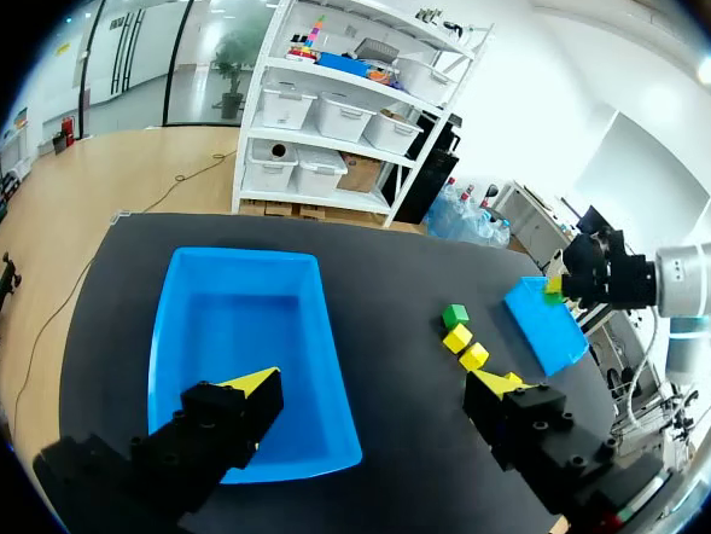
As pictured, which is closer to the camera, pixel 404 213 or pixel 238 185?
pixel 238 185

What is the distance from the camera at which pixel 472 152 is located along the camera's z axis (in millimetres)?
1995

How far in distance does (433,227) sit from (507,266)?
142.5cm

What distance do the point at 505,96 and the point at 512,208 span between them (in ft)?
4.544

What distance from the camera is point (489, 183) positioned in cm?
226.6

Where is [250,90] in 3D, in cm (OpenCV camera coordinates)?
(-53.9, -88.6, 96.7)

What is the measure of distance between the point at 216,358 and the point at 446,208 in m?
1.967

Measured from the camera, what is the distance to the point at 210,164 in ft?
5.466

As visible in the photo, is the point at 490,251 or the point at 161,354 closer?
the point at 161,354

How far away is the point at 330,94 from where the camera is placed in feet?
4.286

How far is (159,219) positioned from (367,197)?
158.9 cm

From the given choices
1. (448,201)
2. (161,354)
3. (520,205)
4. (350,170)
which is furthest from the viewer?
(520,205)

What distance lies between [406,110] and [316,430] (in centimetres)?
200.9

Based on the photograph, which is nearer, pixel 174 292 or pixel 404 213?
pixel 174 292

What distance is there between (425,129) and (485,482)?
188.0 cm

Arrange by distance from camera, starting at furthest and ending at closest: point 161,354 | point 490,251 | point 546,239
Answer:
1. point 546,239
2. point 490,251
3. point 161,354

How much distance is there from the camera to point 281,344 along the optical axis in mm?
278

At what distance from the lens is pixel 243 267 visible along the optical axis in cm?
27.2

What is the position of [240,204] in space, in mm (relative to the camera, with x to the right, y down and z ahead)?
(-740, -404, 1488)

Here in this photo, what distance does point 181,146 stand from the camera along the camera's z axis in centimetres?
172.5

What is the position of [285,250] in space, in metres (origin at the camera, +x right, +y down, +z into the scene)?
(-0.109, -0.026, 0.387)

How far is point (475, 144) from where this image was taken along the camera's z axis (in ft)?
6.349

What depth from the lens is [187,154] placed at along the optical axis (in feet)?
5.492
